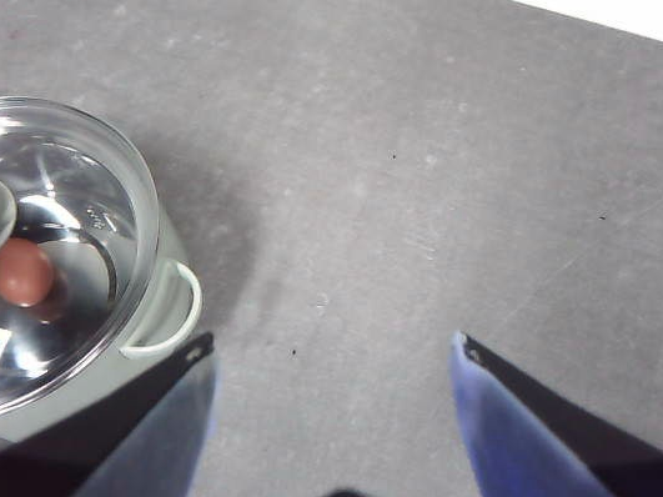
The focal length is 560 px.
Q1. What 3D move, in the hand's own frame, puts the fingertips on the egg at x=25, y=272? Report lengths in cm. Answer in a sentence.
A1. The hand-frame displacement from the fingertips to the egg at x=25, y=272 is 23.3 cm to the left, 10.6 cm down and 27.3 cm forward.

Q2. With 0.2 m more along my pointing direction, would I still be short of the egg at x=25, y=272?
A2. yes

